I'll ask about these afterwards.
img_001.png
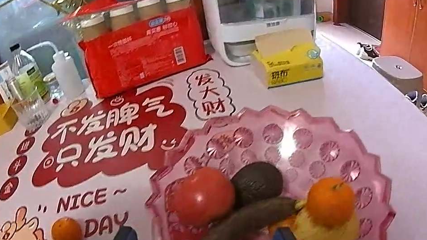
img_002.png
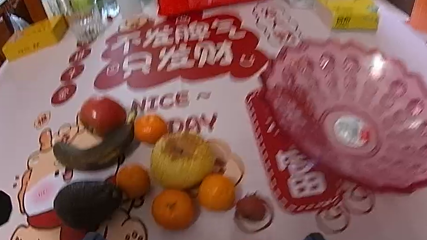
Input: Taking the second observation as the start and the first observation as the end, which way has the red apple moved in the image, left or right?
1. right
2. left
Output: 1
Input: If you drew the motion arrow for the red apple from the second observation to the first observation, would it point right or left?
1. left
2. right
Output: 2
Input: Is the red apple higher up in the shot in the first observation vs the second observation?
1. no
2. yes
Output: 1
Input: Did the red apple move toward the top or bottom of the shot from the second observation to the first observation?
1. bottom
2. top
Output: 1
